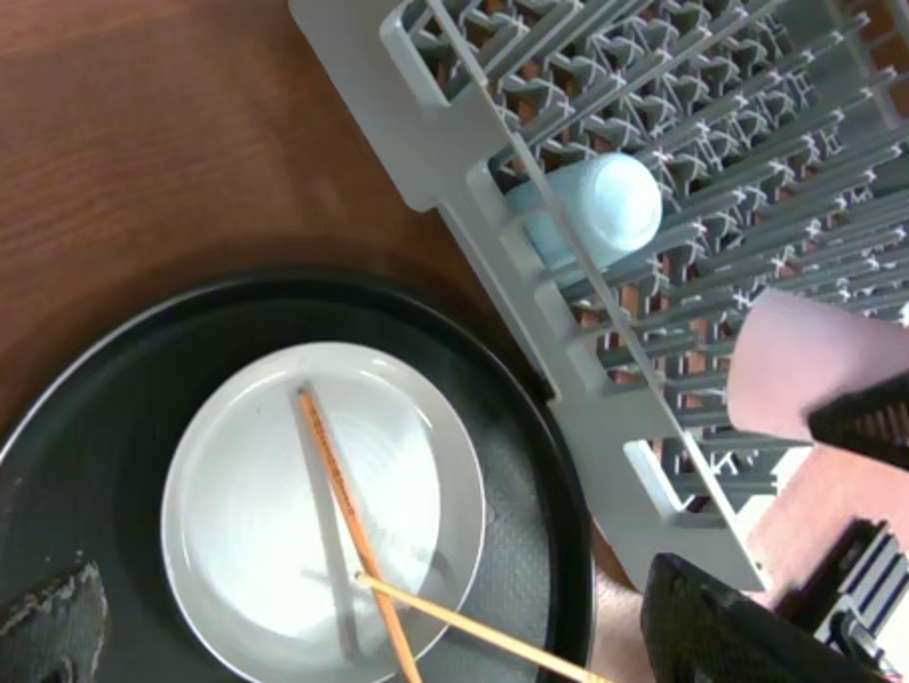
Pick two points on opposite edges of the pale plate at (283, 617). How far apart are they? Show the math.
Physical size ≈ 18.5 cm
Opposite edges: (202, 641), (437, 392)
Apparent size = √((437 - 202)² + (641 - 392)²) = 342 px
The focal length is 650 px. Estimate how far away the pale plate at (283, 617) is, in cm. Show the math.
Depth = focal length · physical size / apparent size = 650 · 18.5 / 342 = 35.2 cm
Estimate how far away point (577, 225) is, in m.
0.36
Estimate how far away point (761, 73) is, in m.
0.55
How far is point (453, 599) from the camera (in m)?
0.38
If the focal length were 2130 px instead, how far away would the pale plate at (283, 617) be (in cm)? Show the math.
Depth = focal length · physical size / apparent size = 2130 · 18.5 / 342 = 115.2 cm
